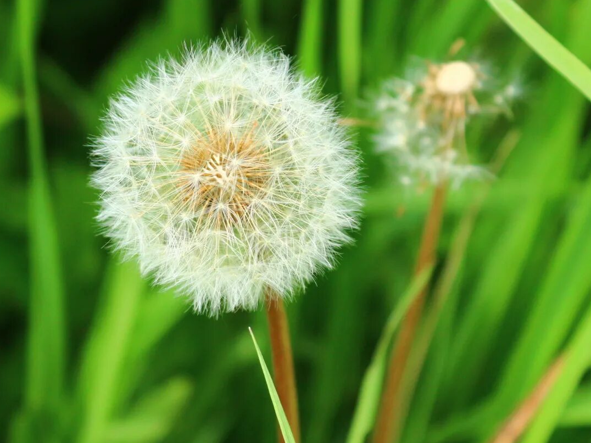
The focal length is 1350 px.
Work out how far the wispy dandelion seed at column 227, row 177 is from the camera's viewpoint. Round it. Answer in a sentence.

Seen from the camera, the wispy dandelion seed at column 227, row 177 lies at a depth of 8 in.

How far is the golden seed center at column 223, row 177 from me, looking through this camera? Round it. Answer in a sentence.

The golden seed center at column 223, row 177 sits 8 in from the camera.

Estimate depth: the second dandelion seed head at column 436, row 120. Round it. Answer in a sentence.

By my estimate, the second dandelion seed head at column 436, row 120 is 10 in from the camera.

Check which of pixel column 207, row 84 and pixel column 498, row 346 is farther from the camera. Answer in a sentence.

From the camera's viewpoint, the farther of pixel column 207, row 84 and pixel column 498, row 346 is pixel column 498, row 346.

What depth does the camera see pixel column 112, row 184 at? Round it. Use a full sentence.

The camera's distance to pixel column 112, row 184 comes out to 9 in.

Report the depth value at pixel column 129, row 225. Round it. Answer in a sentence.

The camera sees pixel column 129, row 225 at a depth of 9 in.

